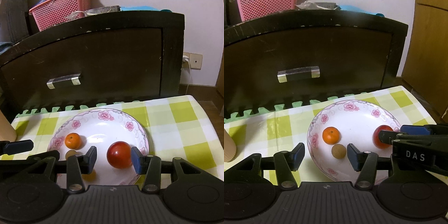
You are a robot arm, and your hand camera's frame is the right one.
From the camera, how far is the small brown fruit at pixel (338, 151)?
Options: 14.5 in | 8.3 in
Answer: 8.3 in
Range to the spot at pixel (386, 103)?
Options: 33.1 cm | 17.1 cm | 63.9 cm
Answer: 33.1 cm
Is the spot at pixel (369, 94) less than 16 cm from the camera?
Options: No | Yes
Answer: No
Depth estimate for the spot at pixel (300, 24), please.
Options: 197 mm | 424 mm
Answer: 197 mm
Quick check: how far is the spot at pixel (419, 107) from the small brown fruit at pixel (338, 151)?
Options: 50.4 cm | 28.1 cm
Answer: 28.1 cm
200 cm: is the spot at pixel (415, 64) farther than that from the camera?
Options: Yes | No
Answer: No
